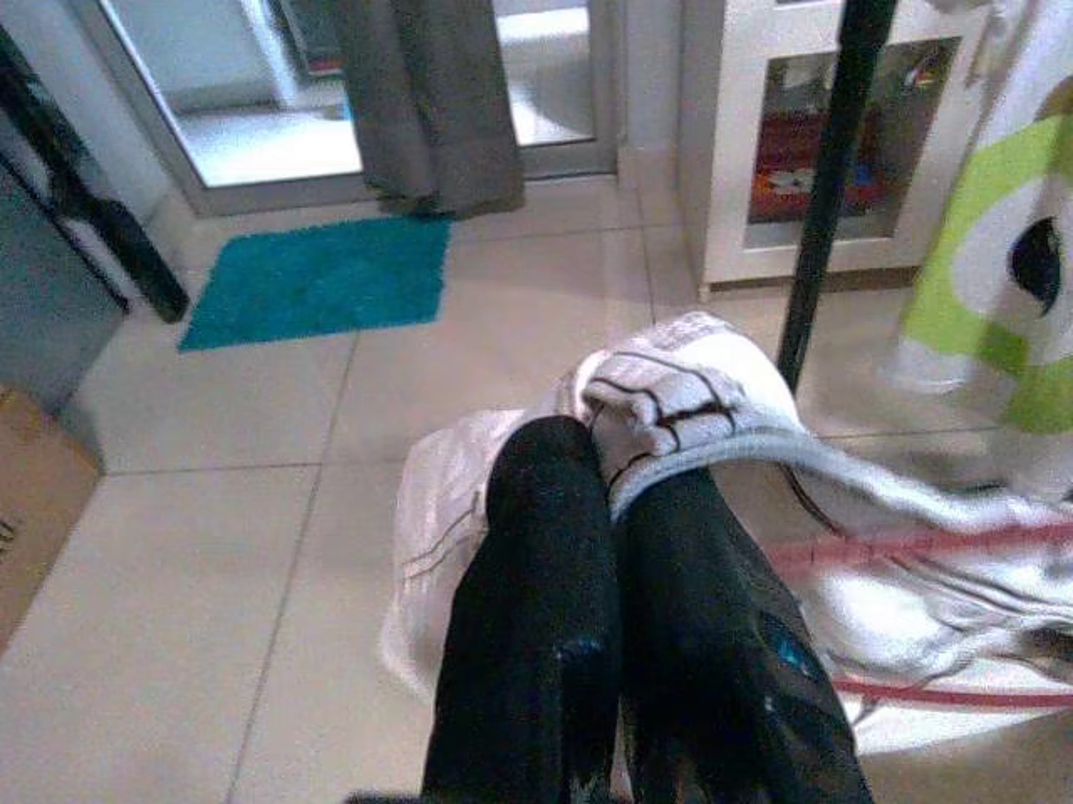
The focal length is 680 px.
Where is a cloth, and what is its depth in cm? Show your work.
Position in the image: (423, 59)
Edges: (352, 116), (506, 88)
Size in pixels = sqrt((506 - 352)^2 + (116 - 88)^2) = 157 px
Real size: about 25.0 cm
Depth = focal length * real size / size in pixels = 680 * 25.0 / 157 = 108.3 cm
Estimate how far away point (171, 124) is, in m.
1.305
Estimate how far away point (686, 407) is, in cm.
8.2
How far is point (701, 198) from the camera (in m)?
1.029
